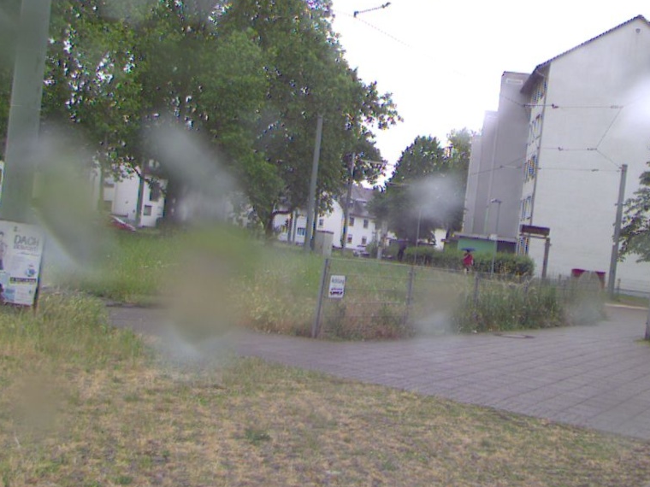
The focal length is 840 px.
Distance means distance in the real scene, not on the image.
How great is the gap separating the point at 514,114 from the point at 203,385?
58375 mm

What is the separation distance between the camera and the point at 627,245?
4348cm

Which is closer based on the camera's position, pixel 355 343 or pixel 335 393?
pixel 335 393

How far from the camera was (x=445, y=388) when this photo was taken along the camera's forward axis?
8826 mm

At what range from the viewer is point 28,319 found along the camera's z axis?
9.02m

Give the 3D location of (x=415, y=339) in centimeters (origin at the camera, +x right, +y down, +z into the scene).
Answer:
(145, 148, 1329)

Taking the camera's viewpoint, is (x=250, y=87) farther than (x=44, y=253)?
Yes

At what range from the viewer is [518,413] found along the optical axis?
779cm

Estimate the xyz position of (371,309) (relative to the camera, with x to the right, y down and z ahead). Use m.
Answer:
(0.76, 1.02, 13.35)

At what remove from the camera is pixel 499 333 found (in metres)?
15.9

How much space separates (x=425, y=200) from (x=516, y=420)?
6697 cm

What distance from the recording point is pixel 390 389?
8.39 meters

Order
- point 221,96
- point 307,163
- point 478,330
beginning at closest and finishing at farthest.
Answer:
1. point 478,330
2. point 221,96
3. point 307,163

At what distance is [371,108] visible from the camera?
1912 inches

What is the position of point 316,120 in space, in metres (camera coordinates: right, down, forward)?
(-0.35, -5.91, 42.79)

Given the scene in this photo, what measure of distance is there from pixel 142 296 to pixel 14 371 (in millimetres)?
7971

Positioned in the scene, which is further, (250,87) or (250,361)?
(250,87)

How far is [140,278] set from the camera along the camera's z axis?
54.3 feet

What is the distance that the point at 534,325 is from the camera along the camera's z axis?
58.7ft

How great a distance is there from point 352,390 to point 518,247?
5257cm

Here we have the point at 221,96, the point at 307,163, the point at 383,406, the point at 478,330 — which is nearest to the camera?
the point at 383,406

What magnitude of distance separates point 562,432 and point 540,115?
167ft

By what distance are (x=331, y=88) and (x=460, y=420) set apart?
123 ft
